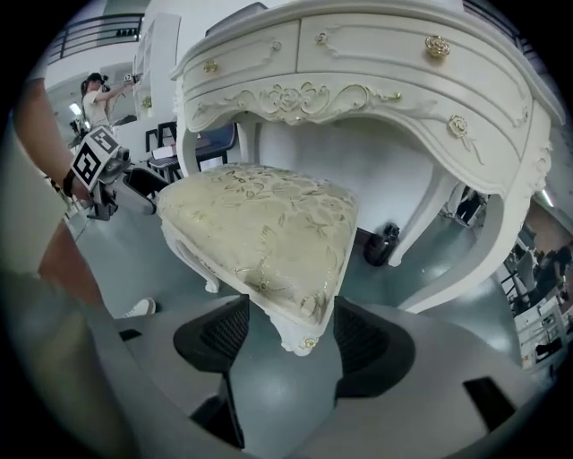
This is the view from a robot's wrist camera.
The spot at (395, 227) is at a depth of 20.1 inches.
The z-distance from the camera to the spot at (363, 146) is 18.2 inches.
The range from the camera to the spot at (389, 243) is 20.6 inches.
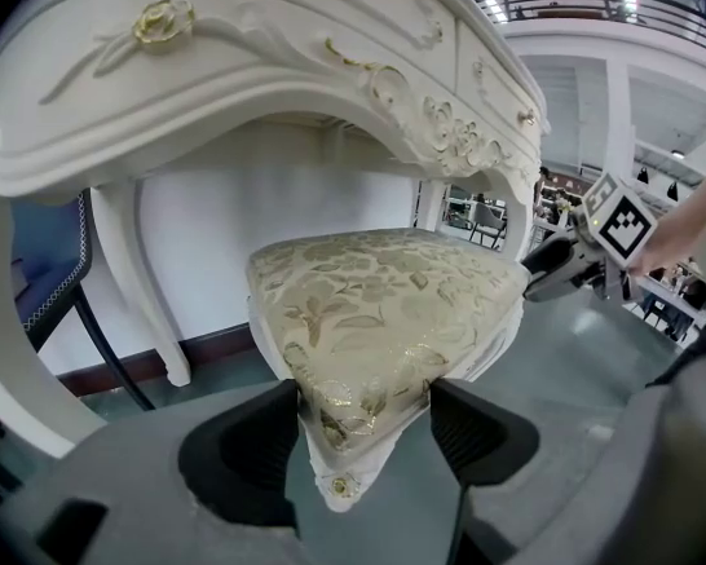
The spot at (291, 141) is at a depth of 16.3 inches.
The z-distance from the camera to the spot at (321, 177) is 20.1 inches.
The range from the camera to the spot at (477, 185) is 13.7 inches.
